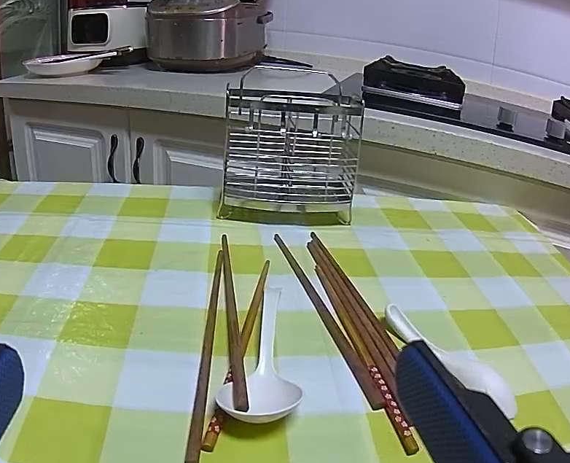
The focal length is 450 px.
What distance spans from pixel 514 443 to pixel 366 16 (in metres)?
1.248

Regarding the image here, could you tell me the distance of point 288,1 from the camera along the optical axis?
3.854 ft

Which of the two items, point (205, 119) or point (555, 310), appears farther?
point (205, 119)

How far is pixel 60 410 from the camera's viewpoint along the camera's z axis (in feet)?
0.820

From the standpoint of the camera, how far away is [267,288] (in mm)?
410

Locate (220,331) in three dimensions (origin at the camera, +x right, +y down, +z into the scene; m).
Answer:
(-0.049, 0.079, 0.346)

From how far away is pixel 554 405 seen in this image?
0.295m

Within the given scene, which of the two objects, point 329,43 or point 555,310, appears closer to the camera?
point 555,310

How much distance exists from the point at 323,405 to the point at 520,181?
0.543 m

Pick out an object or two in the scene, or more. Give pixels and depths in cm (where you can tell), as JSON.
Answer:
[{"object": "white spoon", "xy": [260, 383], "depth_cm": 29.4}, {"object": "wire utensil rack", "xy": [291, 158]}, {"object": "bench", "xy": [81, 267], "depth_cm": 40.1}]

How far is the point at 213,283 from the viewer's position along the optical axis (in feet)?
1.336

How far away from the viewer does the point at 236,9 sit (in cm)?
92.4

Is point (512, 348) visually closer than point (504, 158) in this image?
Yes

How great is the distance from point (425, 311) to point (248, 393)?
195 mm

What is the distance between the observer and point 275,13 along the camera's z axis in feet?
3.945

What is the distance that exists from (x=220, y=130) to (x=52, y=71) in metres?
0.459

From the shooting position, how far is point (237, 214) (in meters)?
0.546

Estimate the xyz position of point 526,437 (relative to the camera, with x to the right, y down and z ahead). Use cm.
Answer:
(4.9, 3.9, 7.2)
